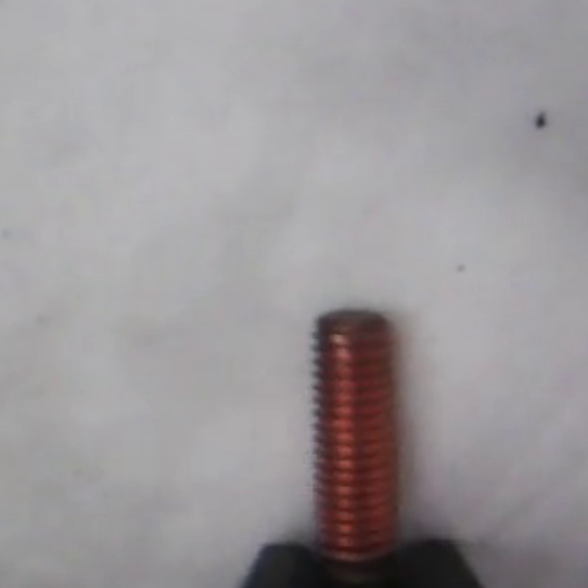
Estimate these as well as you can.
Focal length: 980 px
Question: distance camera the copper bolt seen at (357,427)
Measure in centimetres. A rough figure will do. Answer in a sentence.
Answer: The distance from the camera to the copper bolt seen at (357,427) is 11 centimetres.

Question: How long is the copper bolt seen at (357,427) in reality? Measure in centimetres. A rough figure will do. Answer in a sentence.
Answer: The true length of the copper bolt seen at (357,427), not its pixel size, is 3 centimetres.

